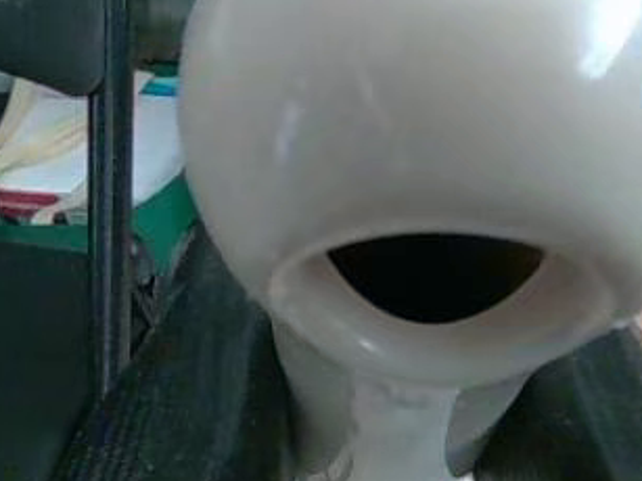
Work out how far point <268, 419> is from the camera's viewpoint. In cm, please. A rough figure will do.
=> 7 cm
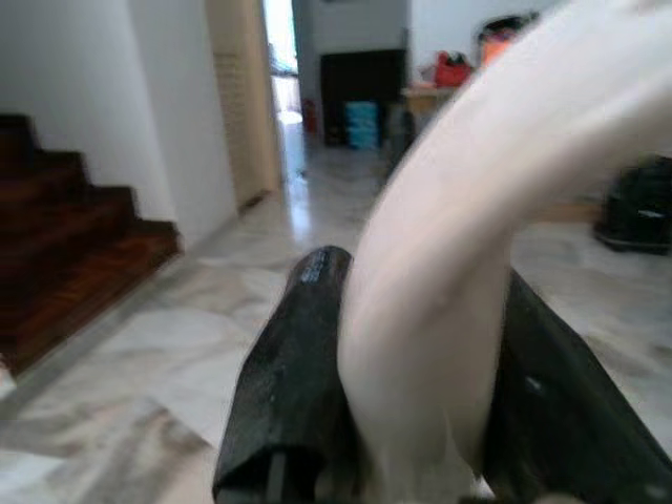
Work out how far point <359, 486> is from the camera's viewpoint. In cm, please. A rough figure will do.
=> 6 cm
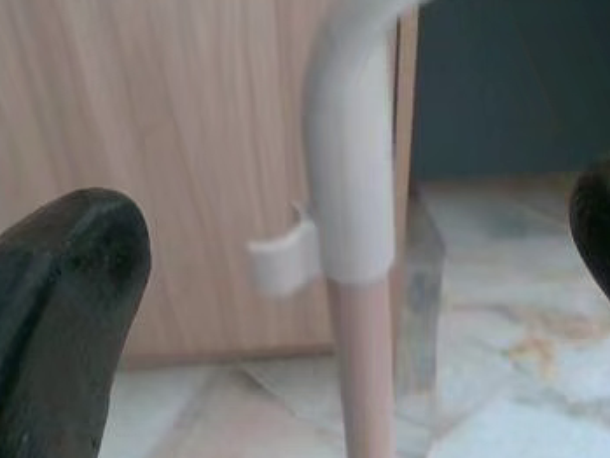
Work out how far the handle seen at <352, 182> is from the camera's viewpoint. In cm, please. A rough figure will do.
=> 17 cm
